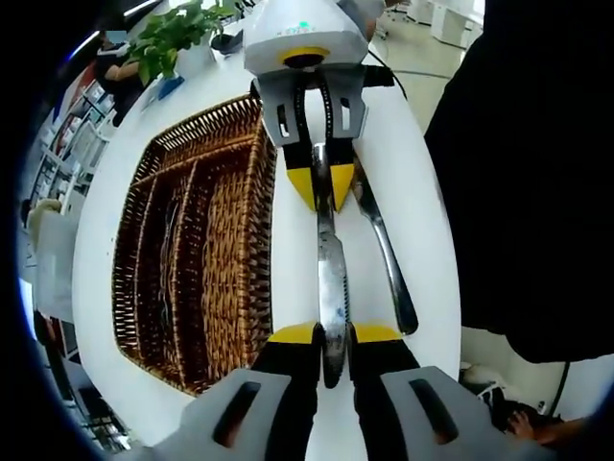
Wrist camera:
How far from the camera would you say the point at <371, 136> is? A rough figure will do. 9 inches
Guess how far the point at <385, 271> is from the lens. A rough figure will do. 7 inches
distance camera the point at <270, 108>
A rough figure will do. 5 inches
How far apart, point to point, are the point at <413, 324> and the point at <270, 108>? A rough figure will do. 8 inches
